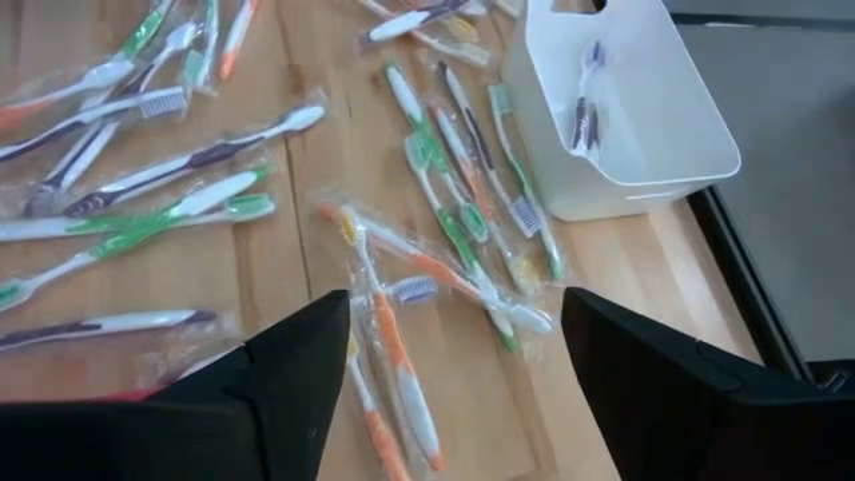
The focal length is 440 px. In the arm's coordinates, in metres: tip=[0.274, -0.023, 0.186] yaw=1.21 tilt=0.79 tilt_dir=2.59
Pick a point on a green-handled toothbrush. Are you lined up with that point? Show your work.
Green-handled toothbrush: pixel (164, 215)
Where the gripper would land if it went straight down: (386, 384)
Error right in the image ~ -0.150 m
Error up in the image ~ 0.101 m
Image right, in the arm's axes = (cos(yaw), sin(yaw)) = (cos(1.21), sin(1.21)) = (0.353, 0.936)
Image up, in the arm's axes = (-sin(yaw), cos(yaw)) = (-0.936, 0.353)
Move = error right * image right + error up * image up = -0.150 * (0.353, 0.936) + 0.101 * (-0.936, 0.353) = (-0.147, -0.105) m
Goal = tip + move = (0.274, -0.023) + (-0.147, -0.105) = (0.127, -0.128) m
Distance to move = sqrt((-0.147)**2 + (-0.105)**2) = 0.181 m
Lined up (within 0.02 m)? 0.181 >= 0.02, so no
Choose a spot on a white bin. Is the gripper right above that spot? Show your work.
White bin: pixel (669, 152)
Where the gripper would land if it went straight down: (386, 384)
Error right in the image ~ 0.240 m
Error up in the image ~ 0.194 m
Image right, in the arm's axes = (cos(yaw), sin(yaw)) = (cos(1.21), sin(1.21)) = (0.353, 0.936)
Image up, in the arm's axes = (-sin(yaw), cos(yaw)) = (-0.936, 0.353)
Move = error right * image right + error up * image up = 0.240 * (0.353, 0.936) + 0.194 * (-0.936, 0.353) = (-0.097, 0.293) m
Goal = tip + move = (0.274, -0.023) + (-0.097, 0.293) = (0.177, 0.270) m
Distance to move = sqrt((-0.097)**2 + 0.293**2) = 0.309 m
Lined up (within 0.02 m)? 0.309 >= 0.02, so no
